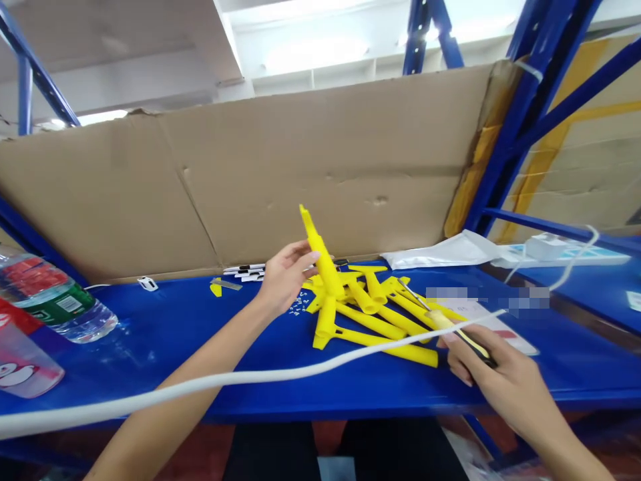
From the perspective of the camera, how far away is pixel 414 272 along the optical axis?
2.041 ft

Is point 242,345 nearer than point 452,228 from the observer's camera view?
Yes

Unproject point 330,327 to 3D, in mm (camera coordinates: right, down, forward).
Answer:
(14, 211, 397)

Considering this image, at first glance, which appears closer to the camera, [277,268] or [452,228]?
[277,268]

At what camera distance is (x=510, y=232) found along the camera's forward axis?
2.312 feet

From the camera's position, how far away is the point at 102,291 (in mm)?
556

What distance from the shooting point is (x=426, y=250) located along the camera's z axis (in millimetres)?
664

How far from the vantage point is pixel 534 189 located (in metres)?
0.617

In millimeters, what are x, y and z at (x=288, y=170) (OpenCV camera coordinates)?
(-71, -197, 445)

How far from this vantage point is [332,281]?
34.6cm

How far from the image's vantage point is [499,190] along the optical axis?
0.571 meters

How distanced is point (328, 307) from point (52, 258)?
2.434ft

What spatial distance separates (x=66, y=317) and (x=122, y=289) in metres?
0.284

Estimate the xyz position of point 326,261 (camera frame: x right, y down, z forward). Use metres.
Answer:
(0.006, 0.044, 0.344)

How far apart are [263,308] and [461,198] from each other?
0.574 metres

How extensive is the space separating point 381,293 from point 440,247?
0.301m

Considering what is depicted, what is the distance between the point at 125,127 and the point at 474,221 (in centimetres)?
82.9

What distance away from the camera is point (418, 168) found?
0.514 metres

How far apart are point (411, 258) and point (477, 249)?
148mm

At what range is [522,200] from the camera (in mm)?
630
